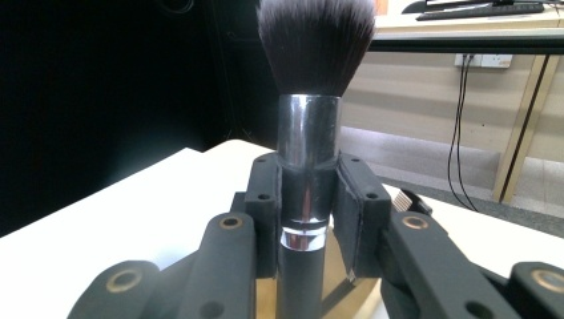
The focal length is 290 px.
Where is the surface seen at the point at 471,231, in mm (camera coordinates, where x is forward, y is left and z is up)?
(301, -199, -77)

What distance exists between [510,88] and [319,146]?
1.300m

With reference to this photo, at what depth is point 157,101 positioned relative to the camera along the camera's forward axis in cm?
126.2

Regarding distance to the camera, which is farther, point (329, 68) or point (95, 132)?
point (95, 132)

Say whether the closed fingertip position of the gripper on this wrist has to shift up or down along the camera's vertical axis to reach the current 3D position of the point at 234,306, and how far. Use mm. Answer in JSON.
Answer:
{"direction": "down", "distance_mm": 17}

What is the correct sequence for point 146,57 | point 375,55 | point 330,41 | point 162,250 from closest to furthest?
point 330,41 → point 162,250 → point 146,57 → point 375,55

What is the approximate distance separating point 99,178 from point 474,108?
1515mm

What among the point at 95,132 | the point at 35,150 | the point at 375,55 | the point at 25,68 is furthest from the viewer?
the point at 375,55

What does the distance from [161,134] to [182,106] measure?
0.557 feet

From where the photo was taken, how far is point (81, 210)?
37.8 centimetres

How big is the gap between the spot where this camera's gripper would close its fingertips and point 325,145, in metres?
0.034

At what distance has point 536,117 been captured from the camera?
41.17 inches

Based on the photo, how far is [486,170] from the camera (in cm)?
124.2

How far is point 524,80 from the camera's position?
40.00 inches

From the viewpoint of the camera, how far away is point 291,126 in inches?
3.05

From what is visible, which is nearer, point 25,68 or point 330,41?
point 330,41

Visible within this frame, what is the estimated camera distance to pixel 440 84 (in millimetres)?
1176

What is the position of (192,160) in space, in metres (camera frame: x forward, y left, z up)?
(0.467, 0.144, -0.002)

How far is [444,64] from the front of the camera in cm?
113.7

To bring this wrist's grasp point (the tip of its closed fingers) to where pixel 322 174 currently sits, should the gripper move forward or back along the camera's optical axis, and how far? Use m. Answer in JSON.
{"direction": "back", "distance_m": 0.027}

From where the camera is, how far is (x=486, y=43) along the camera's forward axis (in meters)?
0.735

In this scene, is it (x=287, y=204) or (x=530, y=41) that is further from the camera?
(x=530, y=41)

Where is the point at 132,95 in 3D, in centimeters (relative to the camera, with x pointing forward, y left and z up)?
(116.5, 60.4, 25.9)

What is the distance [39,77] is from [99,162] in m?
0.346

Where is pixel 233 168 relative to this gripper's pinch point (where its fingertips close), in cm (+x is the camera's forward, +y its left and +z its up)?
(31.5, 8.0, -0.7)

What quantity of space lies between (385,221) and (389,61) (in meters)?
1.348

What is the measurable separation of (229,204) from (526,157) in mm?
1286
